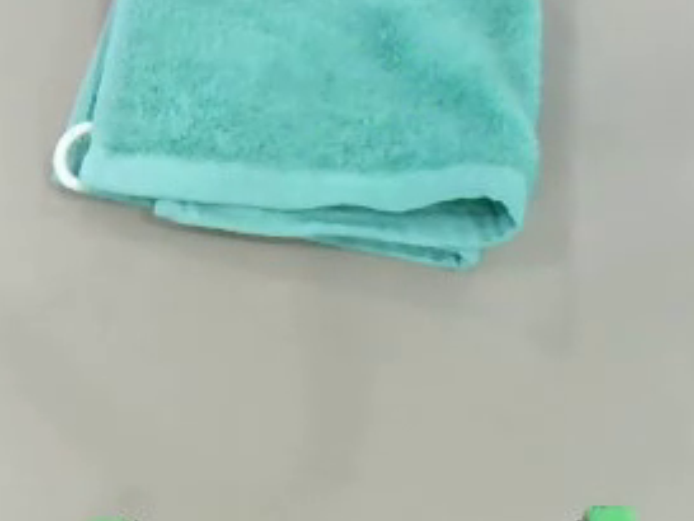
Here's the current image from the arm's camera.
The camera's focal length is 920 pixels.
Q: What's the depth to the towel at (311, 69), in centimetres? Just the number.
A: 40.1
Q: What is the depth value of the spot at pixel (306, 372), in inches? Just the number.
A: 14.6
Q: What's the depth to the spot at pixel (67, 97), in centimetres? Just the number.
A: 40.1
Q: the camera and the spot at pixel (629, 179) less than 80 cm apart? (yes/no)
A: Yes
